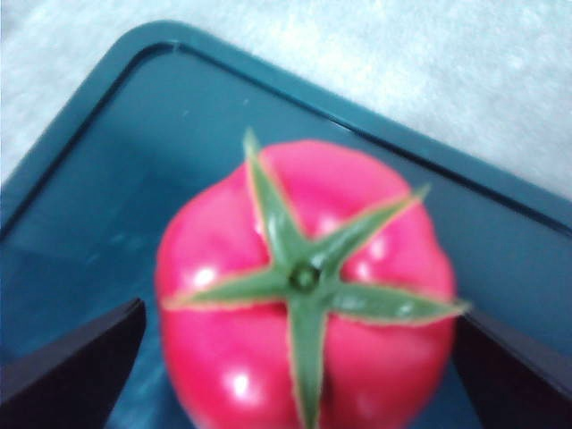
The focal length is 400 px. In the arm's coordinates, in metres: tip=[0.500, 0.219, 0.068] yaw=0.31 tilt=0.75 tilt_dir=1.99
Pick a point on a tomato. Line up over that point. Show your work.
Tomato: pixel (304, 296)
Spot straight below the gripper: (296, 310)
Gap right in the image: about 0.005 m
Gap up in the image: about -0.004 m
Image right, in the arm's axes = (cos(yaw), sin(yaw)) = (cos(0.31), sin(0.31)) = (0.952, 0.305)
Image up, in the arm's axes = (-sin(yaw), cos(yaw)) = (-0.305, 0.952)
Move = gap right * image right + gap up * image up = 0.005 * (0.952, 0.305) + (-0.004) * (-0.305, 0.952) = (0.006, -0.002) m
Goal = tip + move = (0.500, 0.219) + (0.006, -0.002) = (0.506, 0.217) m
Distance to move = sqrt(0.006^2 + (-0.002)^2) = 0.006 m
Lined up already (within 0.02 m)? 0.006 < 0.02, so yes
